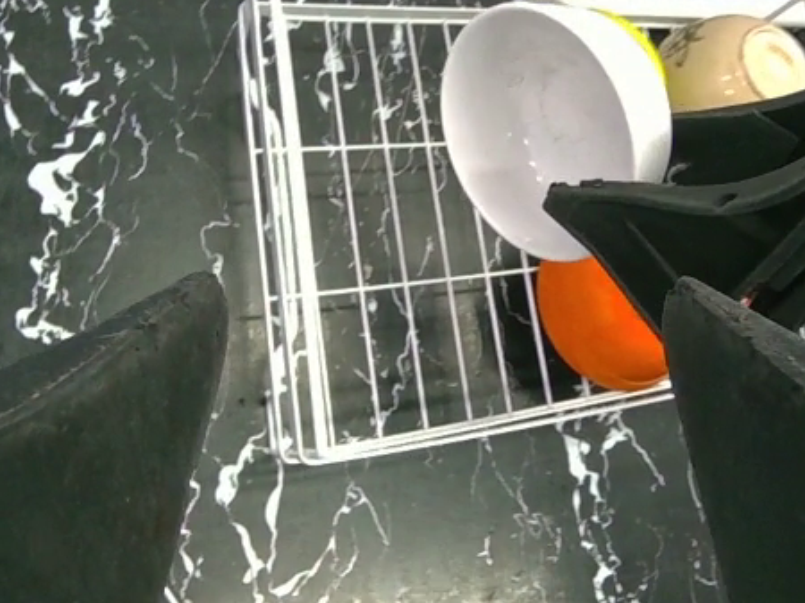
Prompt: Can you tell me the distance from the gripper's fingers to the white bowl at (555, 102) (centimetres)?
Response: 18.6 centimetres

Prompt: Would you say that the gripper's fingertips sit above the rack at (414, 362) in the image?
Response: yes

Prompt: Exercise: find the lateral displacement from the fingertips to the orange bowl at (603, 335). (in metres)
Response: right 0.088 metres

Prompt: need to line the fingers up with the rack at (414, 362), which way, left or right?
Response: left

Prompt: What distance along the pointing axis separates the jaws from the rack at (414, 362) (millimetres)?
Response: 149 millimetres

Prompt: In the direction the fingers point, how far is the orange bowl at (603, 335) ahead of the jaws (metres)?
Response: 0.142 metres

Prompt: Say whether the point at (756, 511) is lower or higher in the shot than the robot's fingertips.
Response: lower

